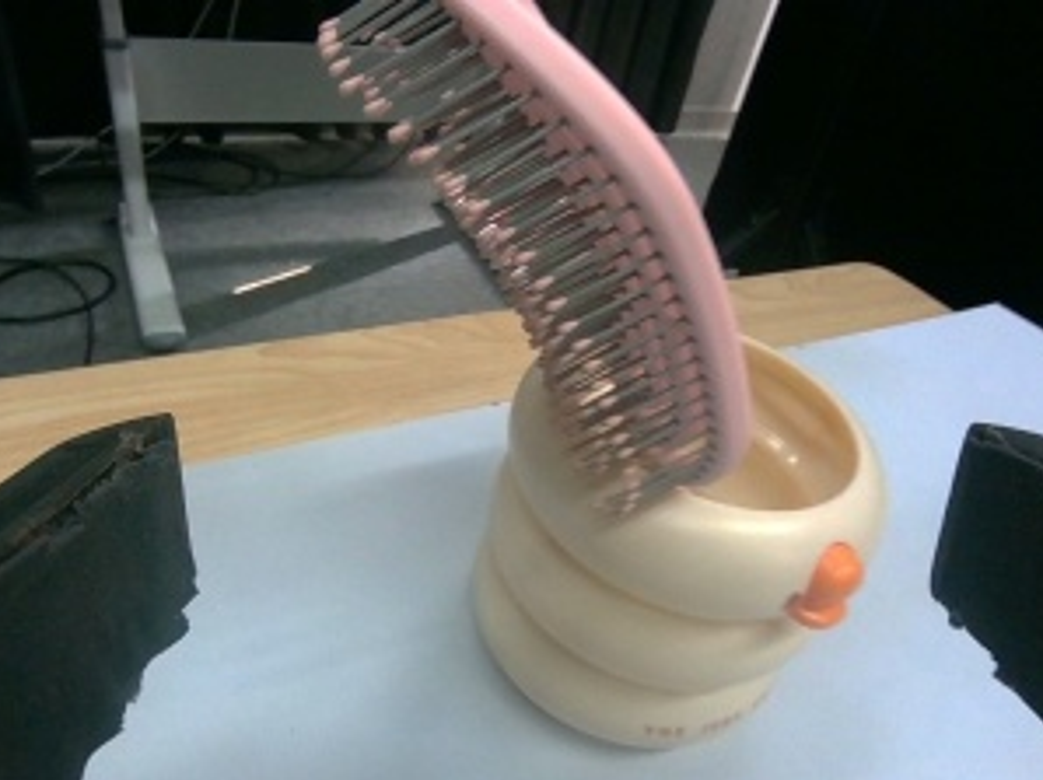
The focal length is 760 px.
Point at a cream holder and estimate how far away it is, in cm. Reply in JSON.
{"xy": [645, 610], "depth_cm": 19.0}
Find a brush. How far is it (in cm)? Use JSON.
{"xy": [568, 201], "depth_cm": 10.9}
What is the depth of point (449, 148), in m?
0.11
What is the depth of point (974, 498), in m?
0.09
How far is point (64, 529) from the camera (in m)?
0.07
